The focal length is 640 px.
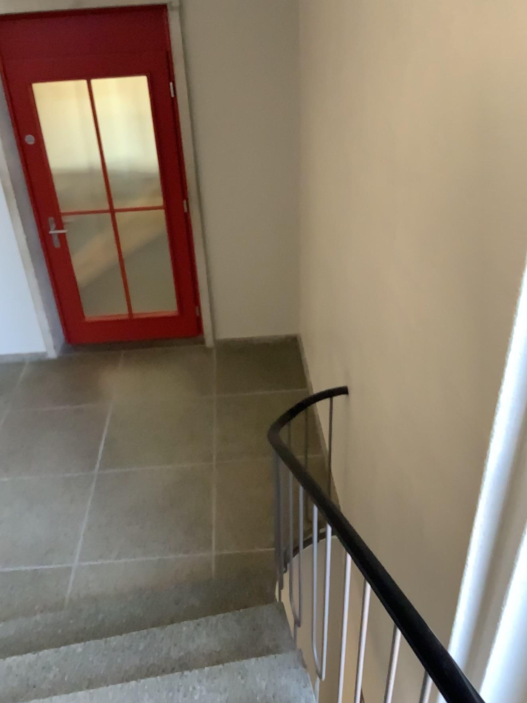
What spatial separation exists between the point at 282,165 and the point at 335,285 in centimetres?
151

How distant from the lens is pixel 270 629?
8.87 feet

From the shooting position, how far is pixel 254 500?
3676mm

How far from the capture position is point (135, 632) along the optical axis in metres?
2.80

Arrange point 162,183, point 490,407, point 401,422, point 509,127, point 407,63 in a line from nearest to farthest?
point 509,127
point 490,407
point 407,63
point 401,422
point 162,183

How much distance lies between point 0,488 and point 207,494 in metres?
1.24

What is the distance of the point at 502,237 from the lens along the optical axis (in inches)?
46.0

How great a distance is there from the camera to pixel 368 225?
2357 millimetres

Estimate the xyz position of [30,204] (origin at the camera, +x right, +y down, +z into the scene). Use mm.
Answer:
(-1628, -1027, 4450)

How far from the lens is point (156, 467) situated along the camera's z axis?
12.9ft

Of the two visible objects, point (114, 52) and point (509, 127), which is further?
point (114, 52)

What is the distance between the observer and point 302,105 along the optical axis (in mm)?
3806

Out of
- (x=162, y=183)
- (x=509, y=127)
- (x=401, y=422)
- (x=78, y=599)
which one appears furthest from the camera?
(x=162, y=183)

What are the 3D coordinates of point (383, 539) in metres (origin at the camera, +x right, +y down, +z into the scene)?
(0.45, 0.71, 2.44)

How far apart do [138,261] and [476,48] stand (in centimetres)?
381

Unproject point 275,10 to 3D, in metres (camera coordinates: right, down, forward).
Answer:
(0.07, -2.04, 3.81)

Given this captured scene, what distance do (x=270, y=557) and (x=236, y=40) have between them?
300 centimetres

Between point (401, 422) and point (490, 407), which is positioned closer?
point (490, 407)

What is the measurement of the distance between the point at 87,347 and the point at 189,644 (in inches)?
111

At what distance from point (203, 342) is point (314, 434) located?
6.84ft

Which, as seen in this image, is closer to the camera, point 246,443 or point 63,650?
point 63,650

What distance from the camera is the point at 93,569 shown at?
3297mm

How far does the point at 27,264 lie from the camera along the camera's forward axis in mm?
4568
